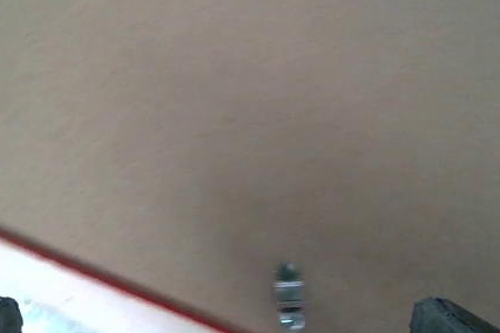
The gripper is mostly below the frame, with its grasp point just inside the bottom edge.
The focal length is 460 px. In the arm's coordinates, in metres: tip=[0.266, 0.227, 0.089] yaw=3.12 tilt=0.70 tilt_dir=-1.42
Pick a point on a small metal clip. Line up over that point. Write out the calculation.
Small metal clip: at (288, 284)
Going straight down, the gripper lands at: (245, 302)
Error right in the picture ≈ 0.016 m
Error up in the picture ≈ 0.006 m
Picture right, in the arm's axes = (cos(yaw), sin(yaw)) = (cos(3.12), sin(3.12)) = (-1.000, 0.022)
Picture up, in the arm's axes = (-sin(yaw), cos(yaw)) = (-0.022, -1.000)
Move = error right × picture right + error up × picture up = 0.016 × (-1.000, 0.022) + 0.006 × (-0.022, -1.000) = (-0.016, -0.006) m
New position = tip + move = (0.266, 0.227) + (-0.016, -0.006) = (0.250, 0.221) m
Length of the move = √((-0.016)² + (-0.006)²) = 0.017 m
Lined up already (within 0.02 m)? 0.017 < 0.02, so yes
